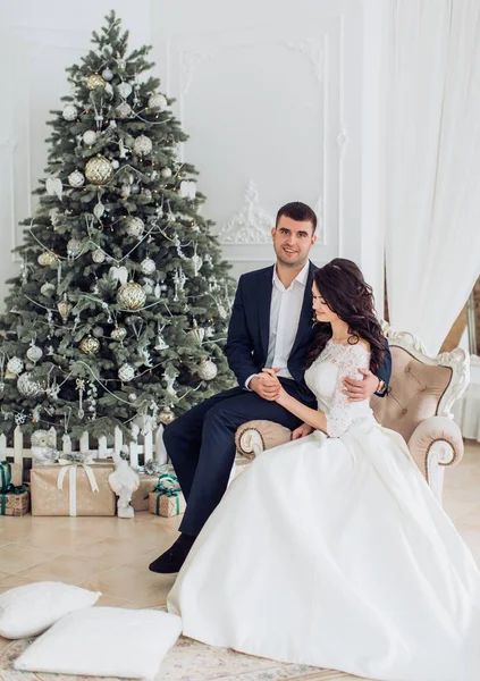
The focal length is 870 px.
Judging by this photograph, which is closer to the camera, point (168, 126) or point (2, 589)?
point (2, 589)

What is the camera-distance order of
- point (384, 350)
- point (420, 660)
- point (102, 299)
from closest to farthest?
point (420, 660)
point (384, 350)
point (102, 299)

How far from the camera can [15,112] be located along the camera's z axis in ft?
20.2

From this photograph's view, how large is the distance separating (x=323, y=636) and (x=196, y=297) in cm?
271

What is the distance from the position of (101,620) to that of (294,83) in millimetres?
4122

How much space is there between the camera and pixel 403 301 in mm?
5875

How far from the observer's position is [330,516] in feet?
10.6

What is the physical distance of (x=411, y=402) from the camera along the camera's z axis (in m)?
3.85

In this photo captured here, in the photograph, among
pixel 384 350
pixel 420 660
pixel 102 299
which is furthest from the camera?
pixel 102 299

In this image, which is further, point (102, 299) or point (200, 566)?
point (102, 299)

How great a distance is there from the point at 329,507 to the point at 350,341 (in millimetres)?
700

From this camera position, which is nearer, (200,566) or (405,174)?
(200,566)

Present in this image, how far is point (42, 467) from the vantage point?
191 inches

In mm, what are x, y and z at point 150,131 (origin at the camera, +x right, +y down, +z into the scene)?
(-540, -1262, 5227)

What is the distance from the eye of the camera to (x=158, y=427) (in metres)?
5.27

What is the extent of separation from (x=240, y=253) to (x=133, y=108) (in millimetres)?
1430

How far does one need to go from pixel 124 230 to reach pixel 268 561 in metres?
2.53

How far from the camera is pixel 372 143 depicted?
5.91m

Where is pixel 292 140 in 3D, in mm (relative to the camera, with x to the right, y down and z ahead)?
(362, -1390, 6016)

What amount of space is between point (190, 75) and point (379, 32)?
1378mm

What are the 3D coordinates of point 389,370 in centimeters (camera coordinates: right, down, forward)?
(63, 13, 364)

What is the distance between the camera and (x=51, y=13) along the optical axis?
20.2ft

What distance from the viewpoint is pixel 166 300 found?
199 inches
